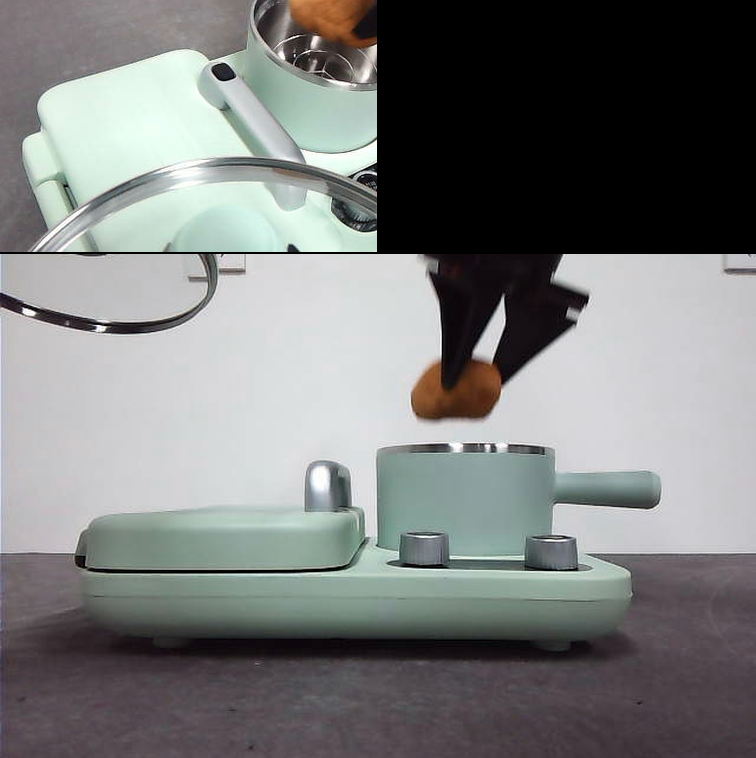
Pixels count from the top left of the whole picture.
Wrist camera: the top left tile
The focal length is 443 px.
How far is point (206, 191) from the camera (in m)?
0.330
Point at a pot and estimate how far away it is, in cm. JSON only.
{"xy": [319, 97], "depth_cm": 36.1}
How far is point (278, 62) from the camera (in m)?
0.361
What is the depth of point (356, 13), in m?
0.359
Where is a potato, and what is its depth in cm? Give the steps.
Pixel: (331, 1)
Endpoints: (290, 4), (370, 4)
Span in the image = 370 − 290 = 80 px
Physical span ≈ 6.8 cm
Depth = focal length × physical span ÷ span in the image = 443 × 6.8 ÷ 80 = 37.7 cm
